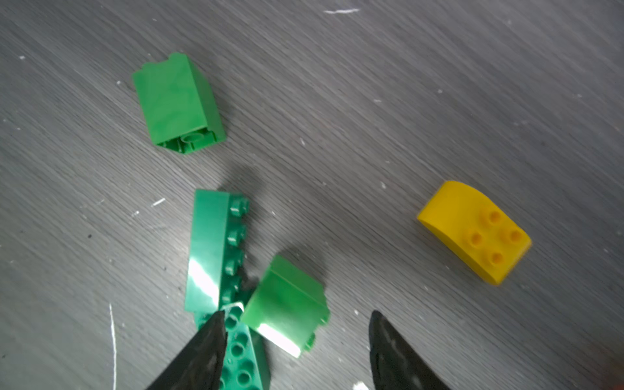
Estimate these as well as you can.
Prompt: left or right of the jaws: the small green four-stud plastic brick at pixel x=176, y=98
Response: left

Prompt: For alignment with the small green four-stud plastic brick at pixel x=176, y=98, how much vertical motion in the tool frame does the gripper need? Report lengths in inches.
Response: 3.1 in up

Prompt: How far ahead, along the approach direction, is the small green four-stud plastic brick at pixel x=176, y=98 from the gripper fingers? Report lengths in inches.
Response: 2.5 in

